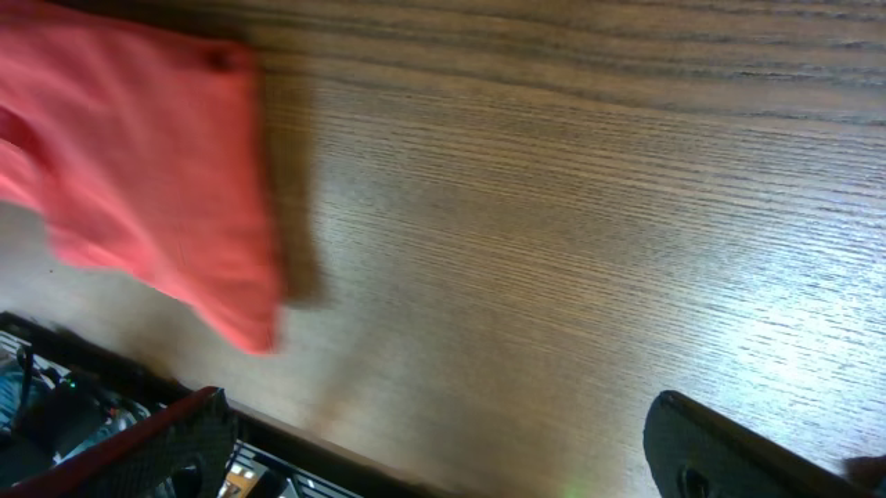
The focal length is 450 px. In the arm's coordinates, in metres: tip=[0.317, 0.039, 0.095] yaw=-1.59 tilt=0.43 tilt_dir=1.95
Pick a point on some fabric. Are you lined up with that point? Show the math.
Fabric: pixel (130, 163)
Going straight down, the gripper lands at: (545, 198)
Error right in the image: about -0.213 m
Error up in the image: about -0.012 m (measured parallel to the ground, though from here the point appears above the landing spot)
Image right, in the arm's axes = (cos(yaw), sin(yaw)) = (cos(-1.59), sin(-1.59)) = (-0.019, -1.000)
Image up, in the arm's axes = (-sin(yaw), cos(yaw)) = (1.000, -0.019)
Move = error right * image right + error up * image up = -0.213 * (-0.019, -1.000) + (-0.012) * (1.000, -0.019) = (-0.008, 0.213) m
Goal = tip + move = (0.317, 0.039) + (-0.008, 0.213) = (0.309, 0.252) m
Distance to move = sqrt((-0.008)^2 + 0.213^2) = 0.213 m
Lined up (within 0.02 m)? 0.213 >= 0.02, so no
